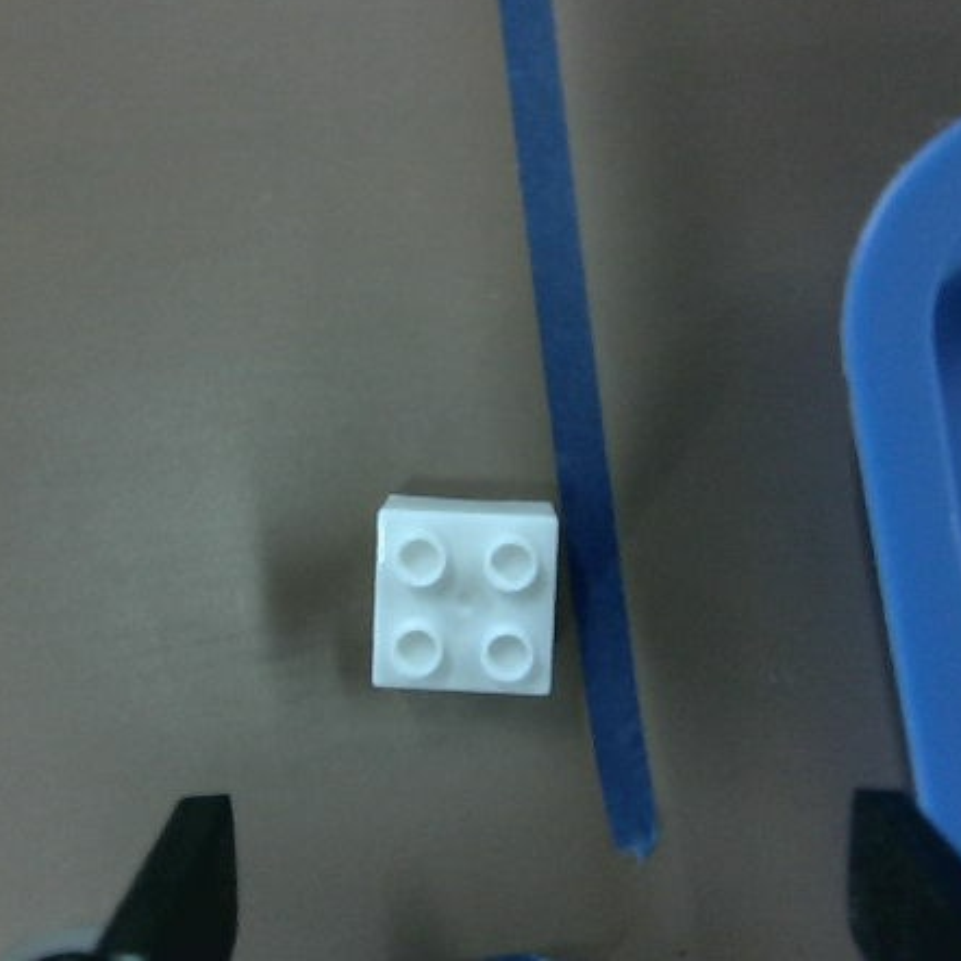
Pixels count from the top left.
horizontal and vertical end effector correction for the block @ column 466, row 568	left 0.5 inches / up 1.3 inches
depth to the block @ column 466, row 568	7.1 inches
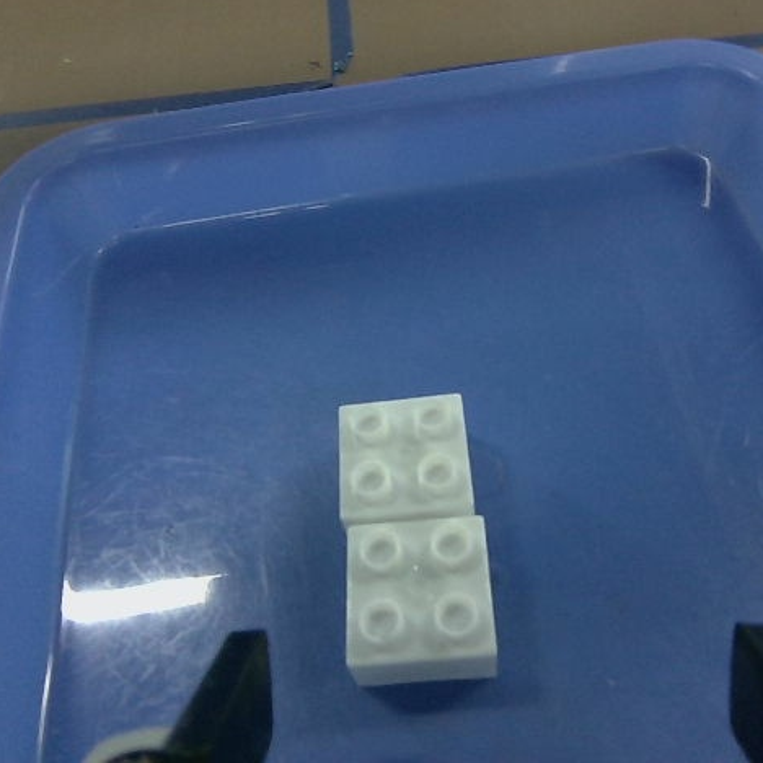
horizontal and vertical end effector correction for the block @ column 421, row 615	left 0.6 inches / up 0.2 inches
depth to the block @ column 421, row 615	6.5 inches
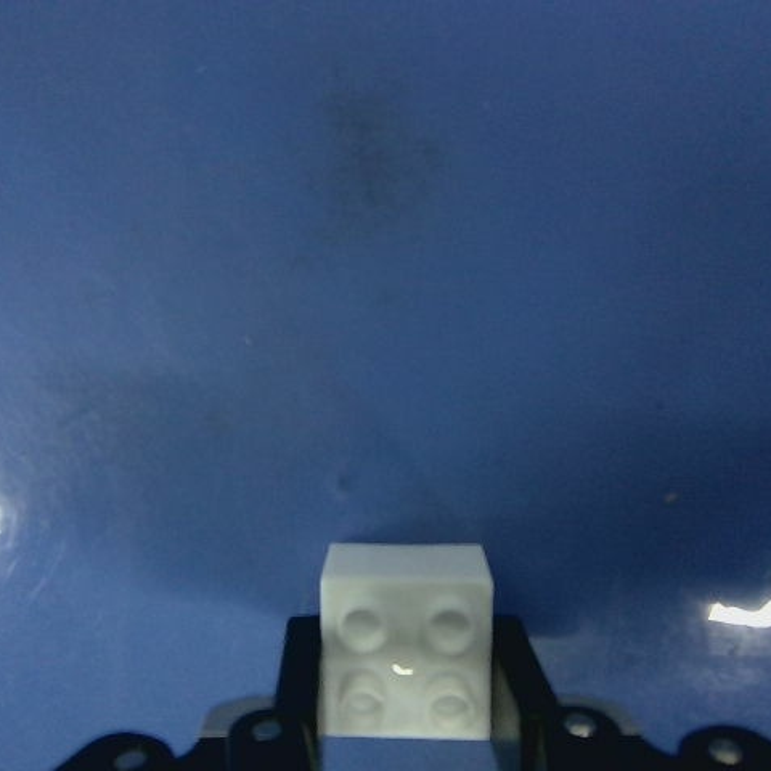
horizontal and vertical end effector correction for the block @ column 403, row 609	left 0.1 inches / up 0.7 inches
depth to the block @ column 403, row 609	5.4 inches
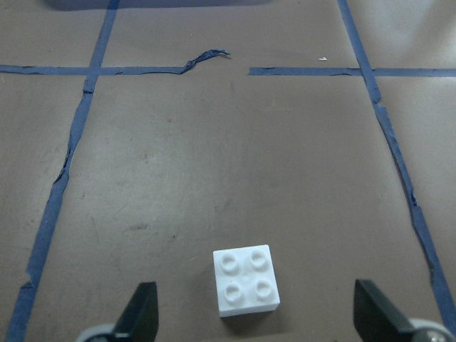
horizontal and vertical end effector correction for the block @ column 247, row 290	left 0.1 inches / down 0.2 inches
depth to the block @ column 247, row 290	6.7 inches
